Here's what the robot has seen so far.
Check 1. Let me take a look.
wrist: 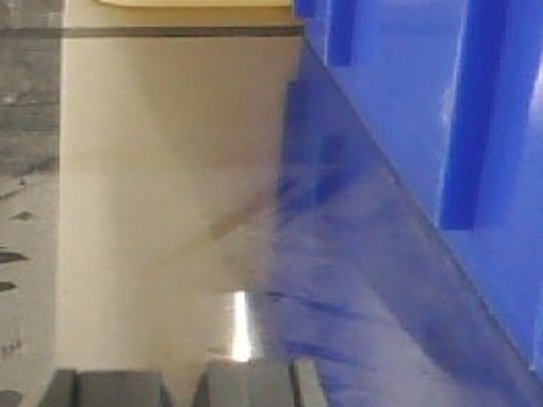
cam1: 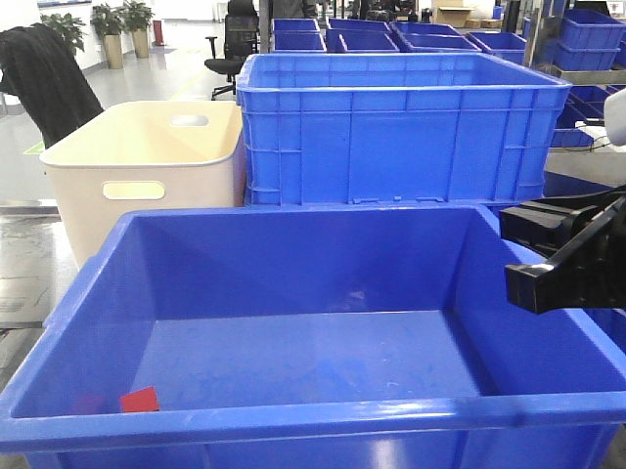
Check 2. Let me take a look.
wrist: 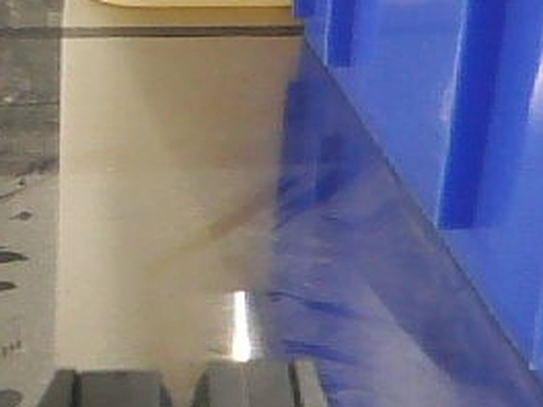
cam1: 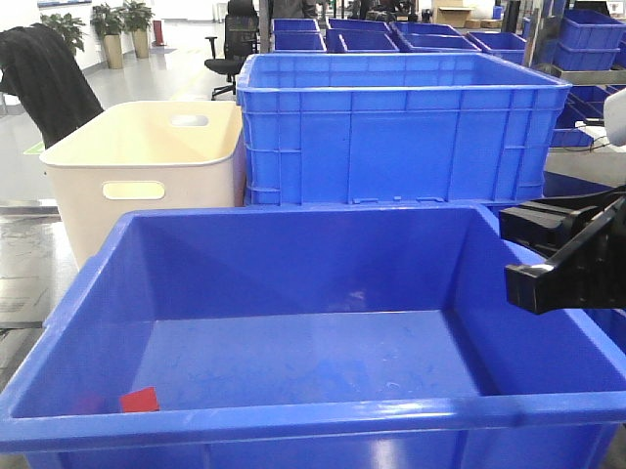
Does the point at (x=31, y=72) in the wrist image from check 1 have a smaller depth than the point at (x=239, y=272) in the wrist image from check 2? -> Nope
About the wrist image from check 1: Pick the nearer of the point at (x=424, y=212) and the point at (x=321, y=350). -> point at (x=321, y=350)
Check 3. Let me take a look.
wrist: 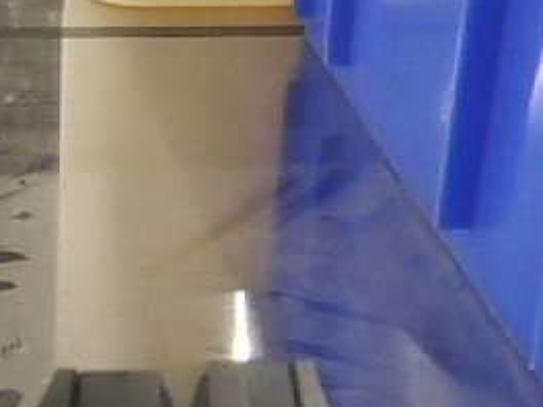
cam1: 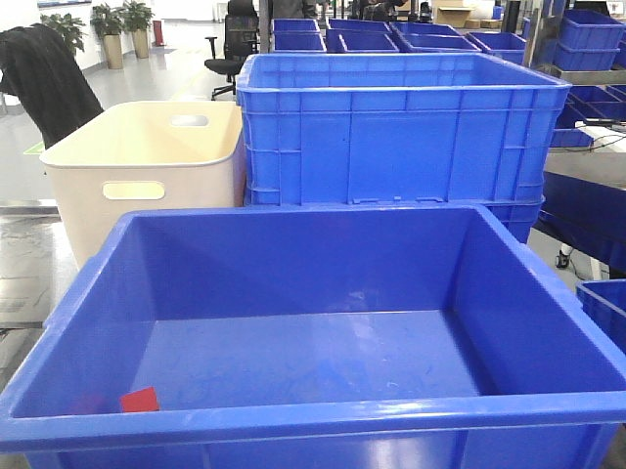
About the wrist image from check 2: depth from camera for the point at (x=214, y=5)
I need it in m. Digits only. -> 0.502
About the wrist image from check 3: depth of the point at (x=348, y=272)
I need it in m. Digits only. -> 0.291
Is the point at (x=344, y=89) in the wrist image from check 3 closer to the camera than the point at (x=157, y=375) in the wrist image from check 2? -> Nope
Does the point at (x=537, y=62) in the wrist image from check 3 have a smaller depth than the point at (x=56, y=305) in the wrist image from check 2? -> Yep
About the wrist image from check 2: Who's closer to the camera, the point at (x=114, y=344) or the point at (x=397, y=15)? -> point at (x=114, y=344)
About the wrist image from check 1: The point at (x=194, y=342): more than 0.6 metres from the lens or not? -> Nope
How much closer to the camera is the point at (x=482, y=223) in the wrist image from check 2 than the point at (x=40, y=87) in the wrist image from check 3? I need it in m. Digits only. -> 0.133
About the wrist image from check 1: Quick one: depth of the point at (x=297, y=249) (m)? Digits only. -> 0.300
